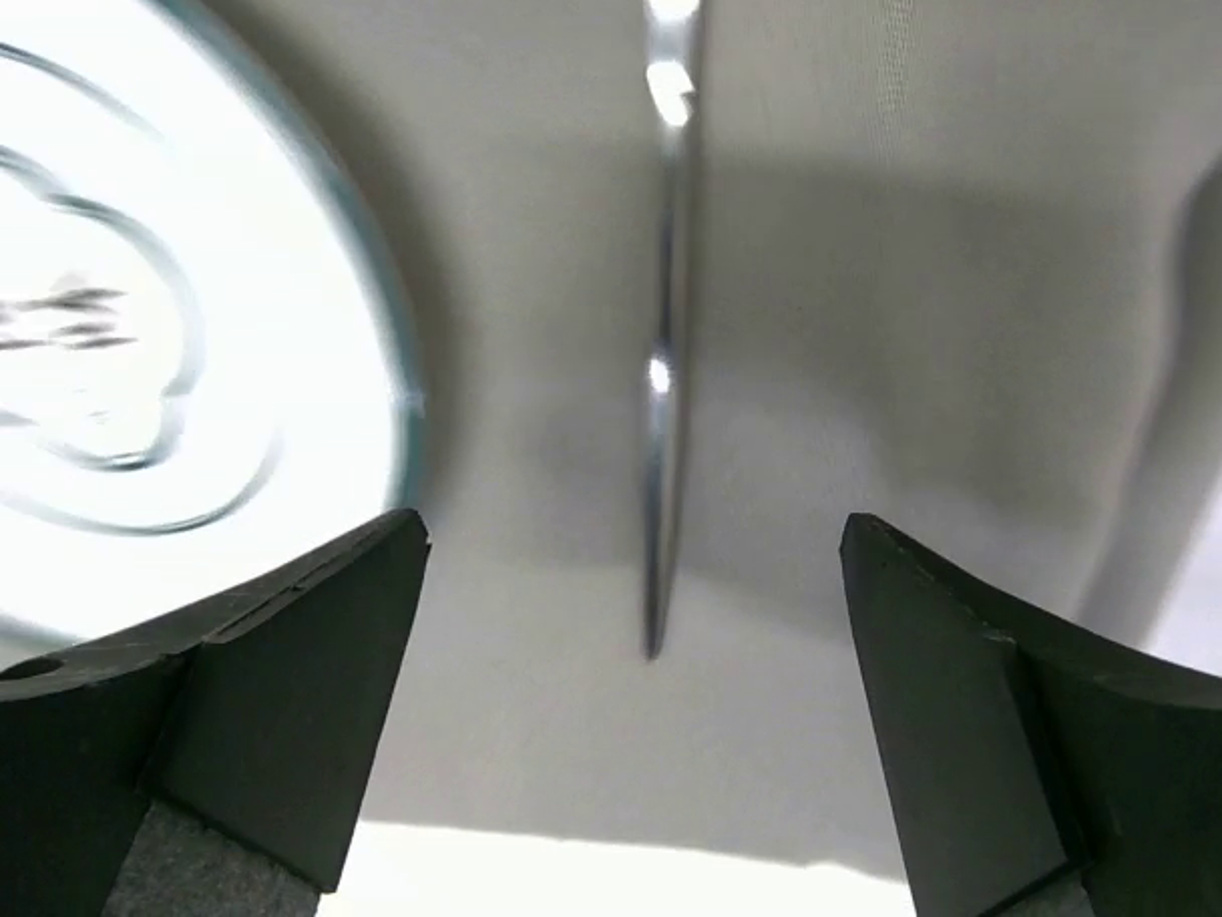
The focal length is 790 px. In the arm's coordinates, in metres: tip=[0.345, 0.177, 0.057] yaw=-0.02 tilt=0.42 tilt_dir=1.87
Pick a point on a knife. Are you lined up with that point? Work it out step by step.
Knife: at (662, 475)
Going straight down, the gripper lands at: (654, 454)
Gap right in the image ≈ 0.002 m
Gap up in the image ≈ -0.005 m
Image right, in the arm's axes = (cos(yaw), sin(yaw)) = (cos(-0.02), sin(-0.02)) = (1.000, -0.020)
Image up, in the arm's axes = (-sin(yaw), cos(yaw)) = (0.020, 1.000)
Move = gap right × image right + gap up × image up = 0.002 × (1.000, -0.020) + (-0.005) × (0.020, 1.000) = (0.002, -0.005) m
New position = tip + move = (0.345, 0.177) + (0.002, -0.005) = (0.347, 0.172) m
Length of the move = √(0.002² + (-0.005)²) = 0.005 m
Lined up (within 0.02 m)? 0.005 < 0.02, so yes
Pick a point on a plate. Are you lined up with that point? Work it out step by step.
Plate: at (163, 354)
Going straight down, the gripper lands at: (654, 454)
Gap right in the image ≈ -0.110 m
Gap up in the image ≈ 0.020 m
Image right, in the arm's axes = (cos(yaw), sin(yaw)) = (cos(-0.02), sin(-0.02)) = (1.000, -0.020)
Image up, in the arm's axes = (-sin(yaw), cos(yaw)) = (0.020, 1.000)
Move = gap right × image right + gap up × image up = -0.110 × (1.000, -0.020) + 0.020 × (0.020, 1.000) = (-0.110, 0.022) m
New position = tip + move = (0.345, 0.177) + (-0.110, 0.022) = (0.235, 0.199) m
Length of the move = √((-0.110)² + 0.022²) = 0.112 m
Lined up (within 0.02 m)? 0.112 ≥ 0.02, so no
